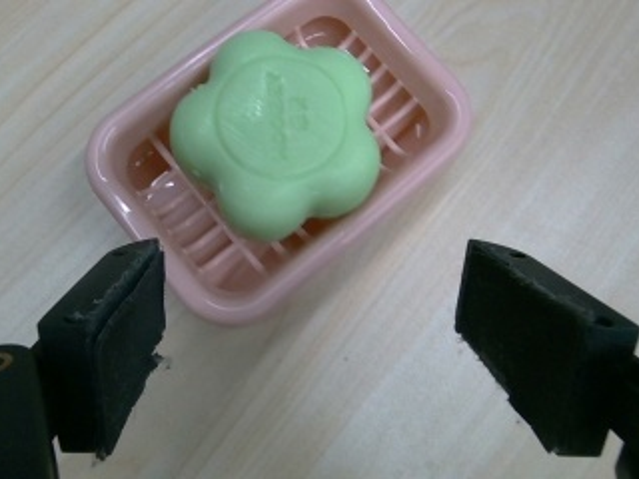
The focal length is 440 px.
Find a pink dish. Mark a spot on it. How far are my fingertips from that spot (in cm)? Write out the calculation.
Where the fingertips would meet: at (310, 268), depth ≈ 11.4 cm
Pink dish: at (234, 274), depth ≈ 15.6 cm
Ahead = object depth − fingertip depth = 15.6 − 11.4 = 4.2 cm
Right of the fingertips ≈ -2.4 cm
Down from the fingertips ≈ 0.5 cm
Distance = √(ahead² + right² + down²) = √(4.2² + (-2.4)² + 0.5²) = 4.9 cm
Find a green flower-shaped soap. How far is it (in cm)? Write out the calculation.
Pixel: (272, 138)
Opposite edges: (218, 54), (350, 209)
Span in pixels = √((350 − 218)² + (209 − 54)²) = 204 px
Real span ≈ 6.3 cm
Depth = focal length × real span / span in pixels = 440 × 6.3 / 204 = 13.6 cm
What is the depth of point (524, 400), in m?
0.08
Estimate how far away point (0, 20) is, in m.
0.18
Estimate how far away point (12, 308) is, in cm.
16.4
